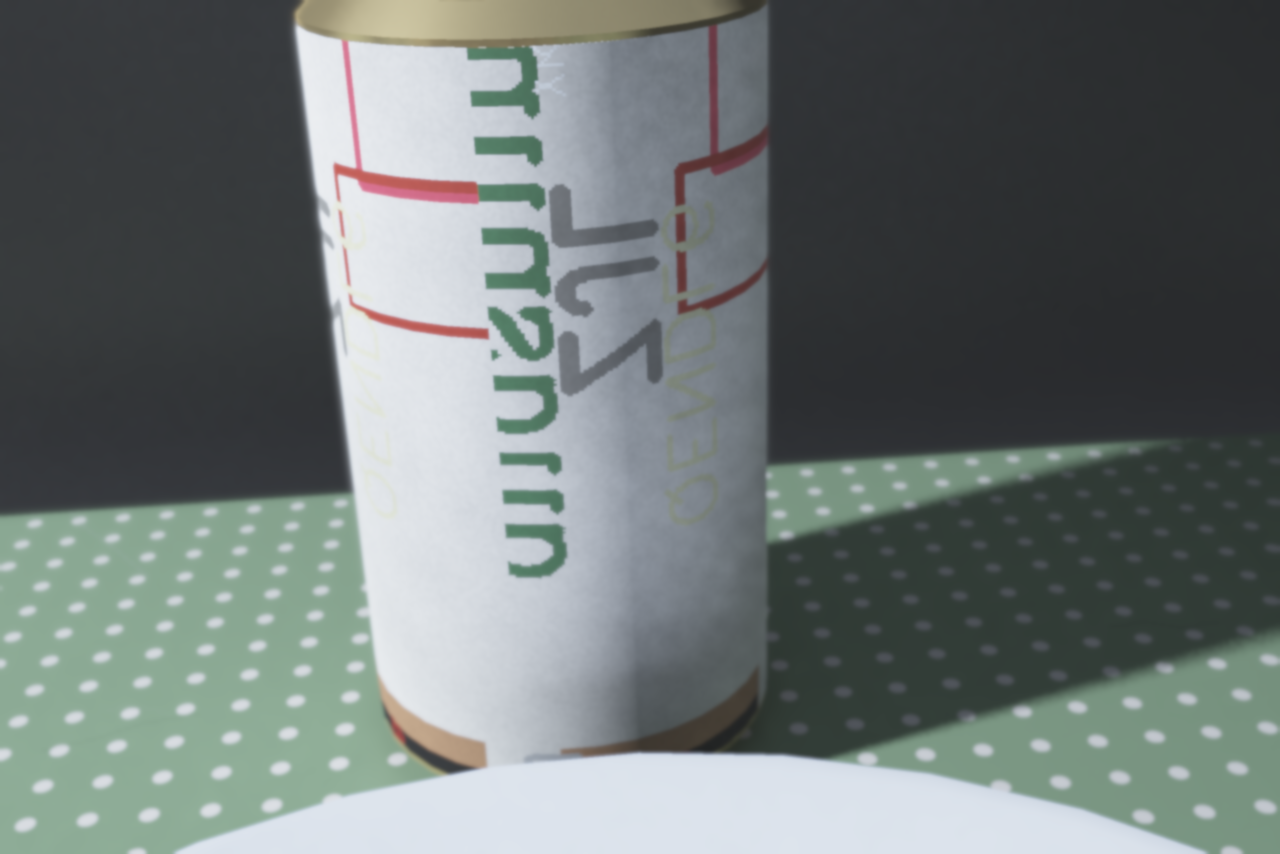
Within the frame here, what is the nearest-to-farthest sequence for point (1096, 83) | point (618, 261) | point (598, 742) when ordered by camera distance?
point (618, 261)
point (598, 742)
point (1096, 83)

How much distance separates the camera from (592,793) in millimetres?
199

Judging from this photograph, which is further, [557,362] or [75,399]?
[75,399]

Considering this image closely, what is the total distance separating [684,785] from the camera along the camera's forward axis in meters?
0.199

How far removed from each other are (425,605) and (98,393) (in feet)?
0.591

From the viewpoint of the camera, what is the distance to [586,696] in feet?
0.713

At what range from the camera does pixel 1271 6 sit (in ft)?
1.139

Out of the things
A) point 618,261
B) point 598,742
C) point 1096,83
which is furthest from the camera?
point 1096,83

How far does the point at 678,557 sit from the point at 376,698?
7.4 centimetres

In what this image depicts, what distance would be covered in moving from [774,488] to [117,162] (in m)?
0.168

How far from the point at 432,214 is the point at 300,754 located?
0.337 ft

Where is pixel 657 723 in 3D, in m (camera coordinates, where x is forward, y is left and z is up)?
(0.223, -0.003, -0.045)

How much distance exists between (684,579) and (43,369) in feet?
0.695

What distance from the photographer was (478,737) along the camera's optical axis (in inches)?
8.79

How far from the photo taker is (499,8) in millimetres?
180

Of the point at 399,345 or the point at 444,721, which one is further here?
the point at 444,721

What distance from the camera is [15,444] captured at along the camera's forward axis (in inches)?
14.43

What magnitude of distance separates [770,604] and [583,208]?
0.118 m

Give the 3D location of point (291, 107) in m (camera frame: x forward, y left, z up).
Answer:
(0.338, 0.080, 0.073)

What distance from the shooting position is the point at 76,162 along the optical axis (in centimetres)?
34.0

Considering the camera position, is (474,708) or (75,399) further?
(75,399)

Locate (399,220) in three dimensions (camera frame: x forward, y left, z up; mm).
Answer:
(192, 31, 27)

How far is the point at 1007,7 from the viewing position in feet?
1.123
